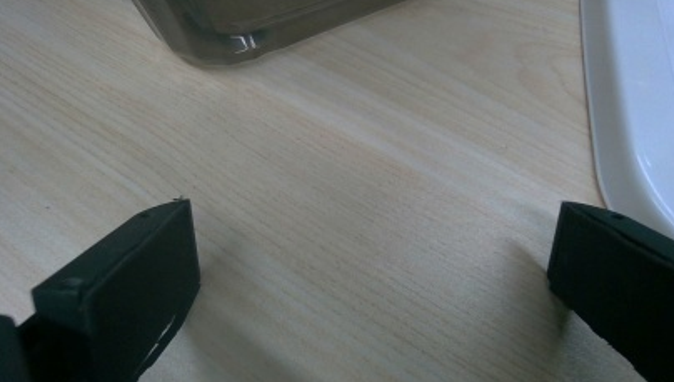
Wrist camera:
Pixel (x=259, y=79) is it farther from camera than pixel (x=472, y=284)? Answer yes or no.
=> yes
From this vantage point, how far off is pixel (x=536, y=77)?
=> 12.7 centimeters
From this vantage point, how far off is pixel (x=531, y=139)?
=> 11.6 centimeters
